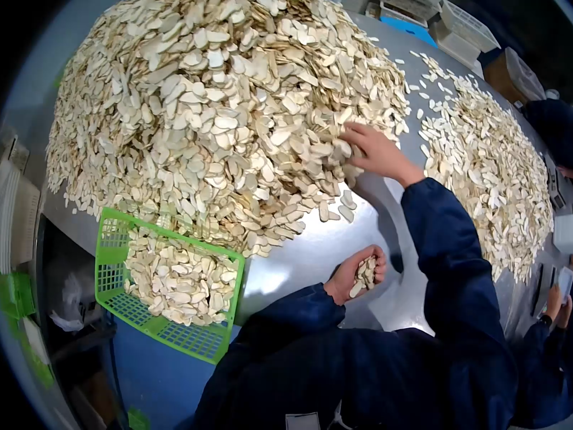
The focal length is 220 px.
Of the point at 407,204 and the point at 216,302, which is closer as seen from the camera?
the point at 407,204

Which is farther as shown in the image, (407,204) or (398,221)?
(398,221)

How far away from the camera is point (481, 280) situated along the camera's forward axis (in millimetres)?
219

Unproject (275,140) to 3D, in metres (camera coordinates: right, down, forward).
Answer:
(-0.021, -0.129, 0.366)

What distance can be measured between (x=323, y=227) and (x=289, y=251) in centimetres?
8.4

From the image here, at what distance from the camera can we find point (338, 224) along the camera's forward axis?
17.44 inches

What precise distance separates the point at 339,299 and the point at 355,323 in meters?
0.095

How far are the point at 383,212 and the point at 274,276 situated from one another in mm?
266

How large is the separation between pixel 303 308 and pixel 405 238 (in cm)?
27.0

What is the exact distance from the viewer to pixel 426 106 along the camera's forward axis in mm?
495

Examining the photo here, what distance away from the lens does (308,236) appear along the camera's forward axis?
44.3cm

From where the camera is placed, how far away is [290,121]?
0.367m

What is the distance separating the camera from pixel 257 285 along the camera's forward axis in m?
0.435

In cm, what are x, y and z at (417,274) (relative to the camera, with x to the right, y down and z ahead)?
(29.3, 13.4, 42.3)

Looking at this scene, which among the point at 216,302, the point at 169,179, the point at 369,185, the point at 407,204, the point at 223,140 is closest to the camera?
the point at 223,140

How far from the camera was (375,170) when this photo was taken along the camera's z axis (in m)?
0.378

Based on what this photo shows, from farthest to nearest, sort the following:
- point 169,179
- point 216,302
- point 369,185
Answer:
point 369,185, point 216,302, point 169,179

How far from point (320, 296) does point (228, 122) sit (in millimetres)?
321

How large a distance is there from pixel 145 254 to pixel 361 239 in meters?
0.478

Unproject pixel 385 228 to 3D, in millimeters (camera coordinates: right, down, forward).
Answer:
(209, 28, 437)

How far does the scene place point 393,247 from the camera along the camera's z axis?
1.417ft

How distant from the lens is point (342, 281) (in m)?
0.378
